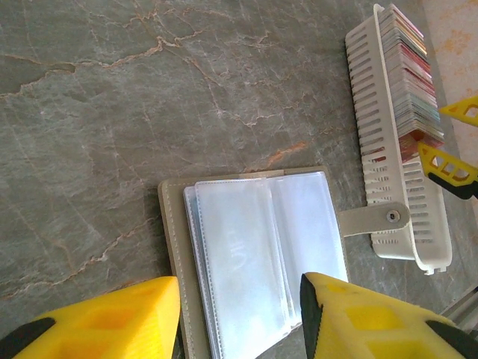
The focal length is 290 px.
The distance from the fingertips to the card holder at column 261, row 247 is 8.4 cm.
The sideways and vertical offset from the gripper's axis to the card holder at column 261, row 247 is 1.4 cm right and 4.1 cm down.
